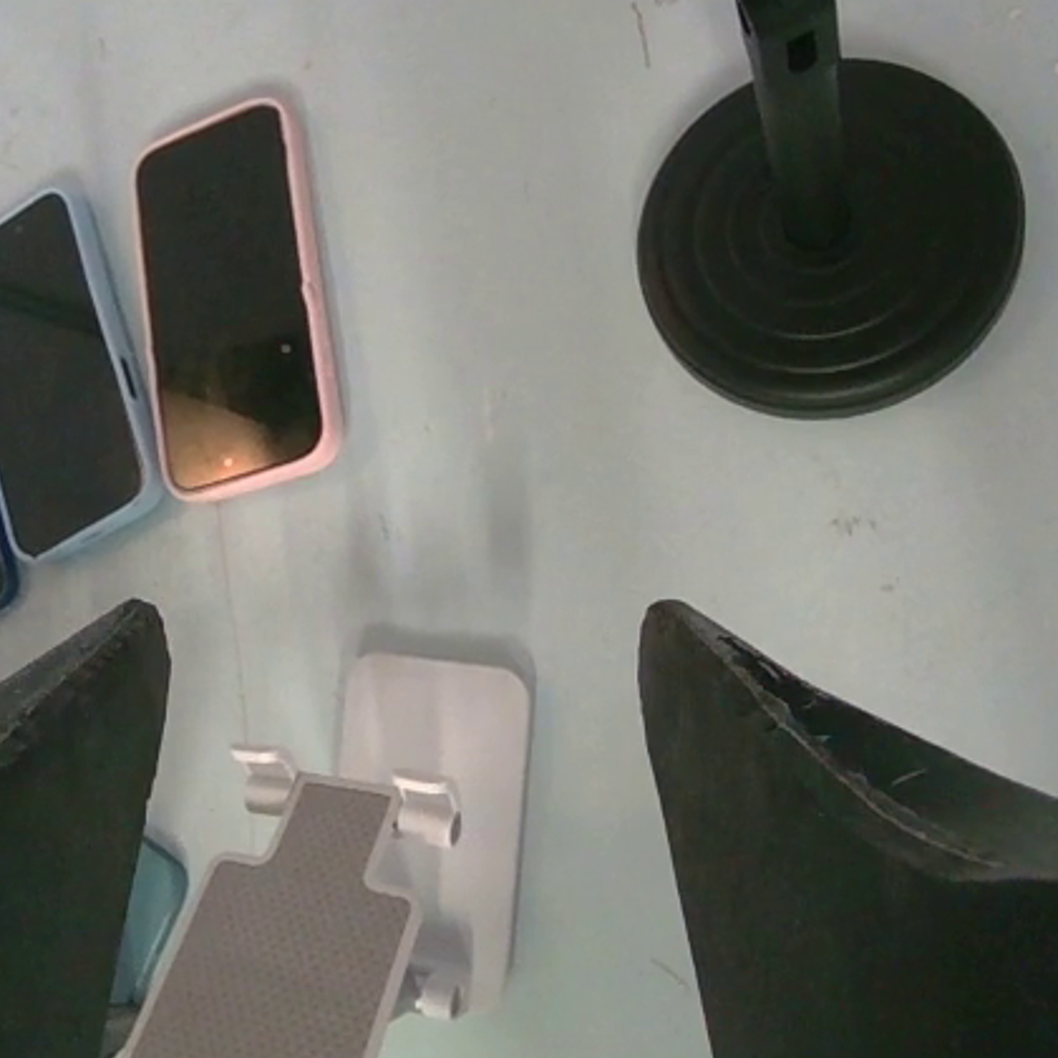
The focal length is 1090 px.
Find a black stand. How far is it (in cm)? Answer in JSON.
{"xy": [837, 202], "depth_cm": 29.5}
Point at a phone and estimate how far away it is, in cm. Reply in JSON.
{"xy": [235, 323], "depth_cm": 41.1}
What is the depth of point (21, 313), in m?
0.456
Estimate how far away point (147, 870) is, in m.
0.404
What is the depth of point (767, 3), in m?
0.202
